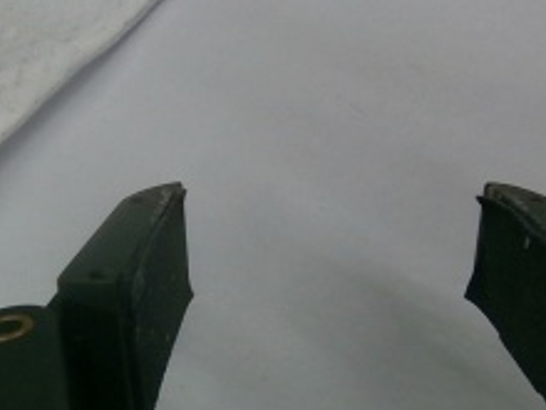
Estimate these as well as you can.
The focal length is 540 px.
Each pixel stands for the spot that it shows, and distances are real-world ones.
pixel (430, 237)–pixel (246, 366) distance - 0.061 m
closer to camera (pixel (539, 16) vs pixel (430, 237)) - pixel (430, 237)
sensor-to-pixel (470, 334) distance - 0.137 m
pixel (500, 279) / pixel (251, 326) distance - 0.071 m
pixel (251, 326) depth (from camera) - 0.144 m
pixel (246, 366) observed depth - 0.139 m
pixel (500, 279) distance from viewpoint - 0.092 m
